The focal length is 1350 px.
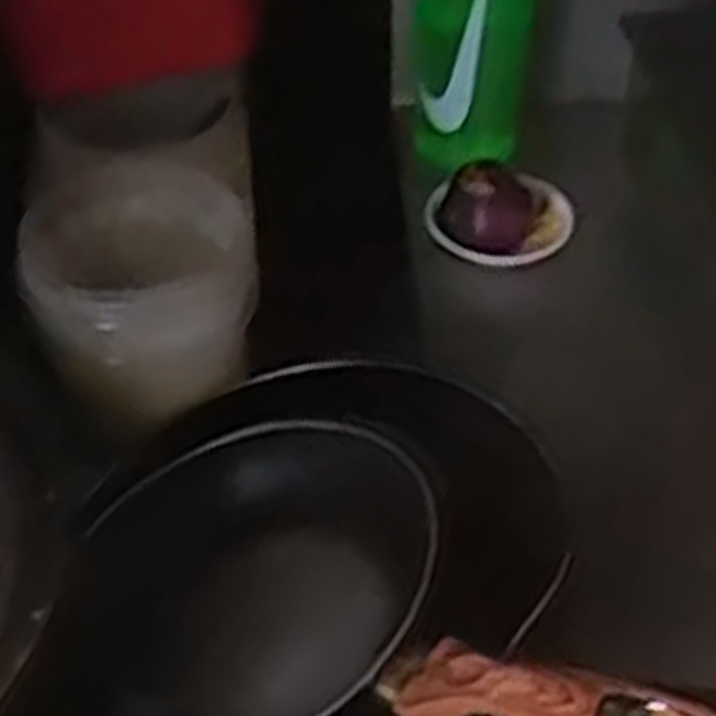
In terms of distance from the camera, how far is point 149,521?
69.1 centimetres

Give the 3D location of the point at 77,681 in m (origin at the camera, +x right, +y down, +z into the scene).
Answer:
(-0.127, 0.146, 0.604)

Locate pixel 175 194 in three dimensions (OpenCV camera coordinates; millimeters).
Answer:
(-96, -86, 713)

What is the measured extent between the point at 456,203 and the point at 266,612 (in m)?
0.267

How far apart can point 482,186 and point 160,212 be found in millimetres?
183

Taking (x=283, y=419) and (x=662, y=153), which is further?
(x=662, y=153)

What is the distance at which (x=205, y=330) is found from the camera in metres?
0.684

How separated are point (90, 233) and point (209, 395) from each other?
13.3 centimetres

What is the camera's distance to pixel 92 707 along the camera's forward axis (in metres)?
0.605

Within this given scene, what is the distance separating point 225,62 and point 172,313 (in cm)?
16.8

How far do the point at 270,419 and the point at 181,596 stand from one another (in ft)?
0.325

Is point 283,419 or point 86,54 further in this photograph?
point 86,54

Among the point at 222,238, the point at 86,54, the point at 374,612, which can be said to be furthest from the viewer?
the point at 86,54

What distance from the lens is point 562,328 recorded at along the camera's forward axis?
31.02 inches

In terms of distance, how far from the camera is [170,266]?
73.3 cm

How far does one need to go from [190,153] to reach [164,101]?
0.195ft

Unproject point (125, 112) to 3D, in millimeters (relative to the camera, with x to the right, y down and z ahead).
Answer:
(-134, -142, 780)

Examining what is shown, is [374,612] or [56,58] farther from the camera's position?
[56,58]

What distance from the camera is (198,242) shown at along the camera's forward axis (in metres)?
0.716

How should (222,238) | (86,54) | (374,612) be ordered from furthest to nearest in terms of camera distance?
1. (86,54)
2. (222,238)
3. (374,612)

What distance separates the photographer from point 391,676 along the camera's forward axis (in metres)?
0.541

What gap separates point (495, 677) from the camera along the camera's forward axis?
0.488 metres

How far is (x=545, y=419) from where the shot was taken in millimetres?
776
